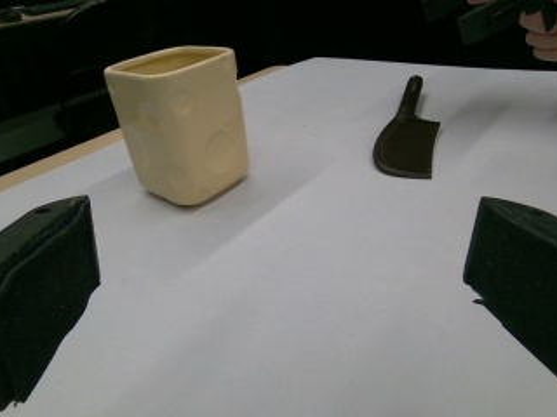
Suppose a half-photo thumbnail must exclude the dark comb. Which half, right or left, should it show?
Answer: left
After a left-right flip of the image, is the dark comb to the left or right of the cream cup?
Answer: left
